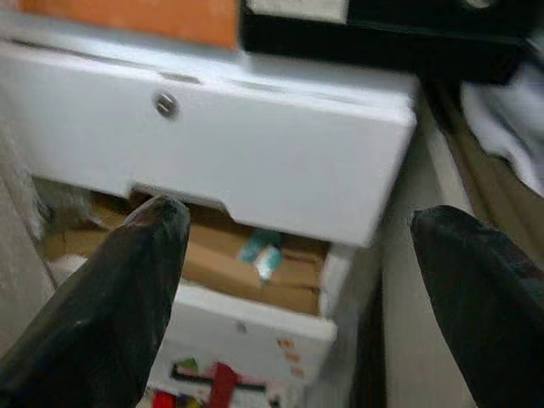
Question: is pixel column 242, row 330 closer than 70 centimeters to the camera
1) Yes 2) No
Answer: 1)

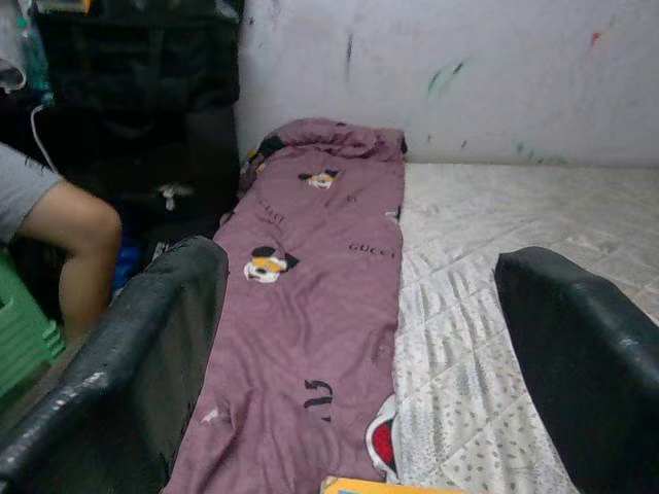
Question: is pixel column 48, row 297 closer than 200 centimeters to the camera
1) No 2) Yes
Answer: 2)

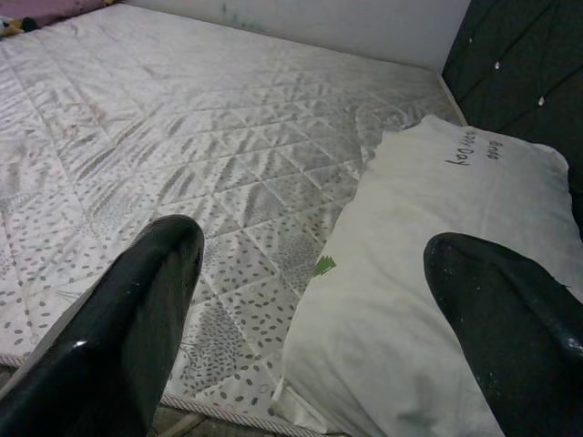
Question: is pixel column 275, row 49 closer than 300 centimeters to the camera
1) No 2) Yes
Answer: 2)

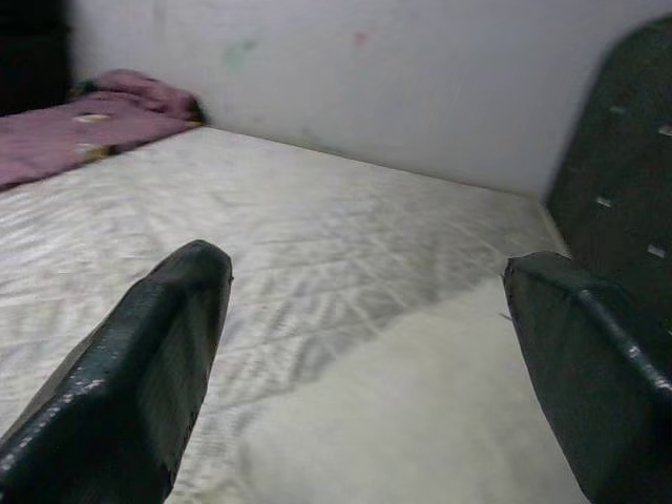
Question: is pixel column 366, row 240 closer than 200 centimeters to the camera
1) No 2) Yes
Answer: 2)

